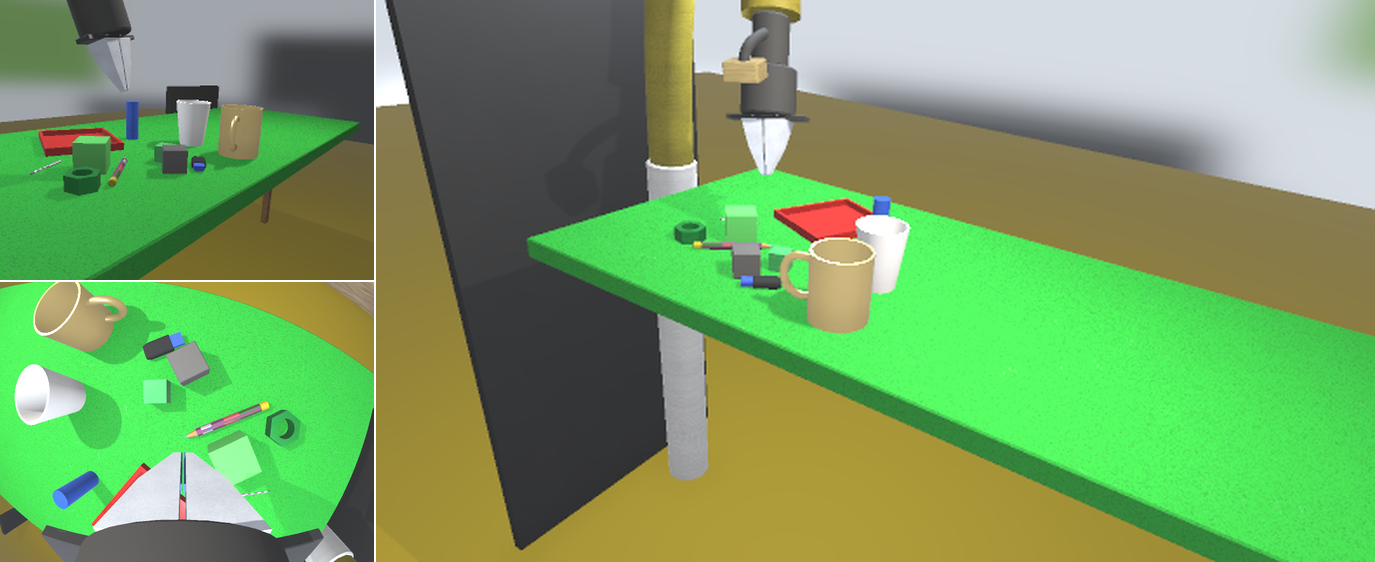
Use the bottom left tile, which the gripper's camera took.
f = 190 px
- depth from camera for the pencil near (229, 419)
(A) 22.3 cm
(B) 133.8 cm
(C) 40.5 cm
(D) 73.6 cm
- A
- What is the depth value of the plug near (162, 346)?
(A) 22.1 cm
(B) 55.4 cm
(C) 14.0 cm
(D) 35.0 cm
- A
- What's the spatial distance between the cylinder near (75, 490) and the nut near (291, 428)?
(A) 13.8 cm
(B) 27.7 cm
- B
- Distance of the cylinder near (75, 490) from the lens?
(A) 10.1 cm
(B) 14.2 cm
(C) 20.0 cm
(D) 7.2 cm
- C
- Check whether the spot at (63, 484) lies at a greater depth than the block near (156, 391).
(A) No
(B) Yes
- B
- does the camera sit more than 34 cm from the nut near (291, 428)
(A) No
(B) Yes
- A
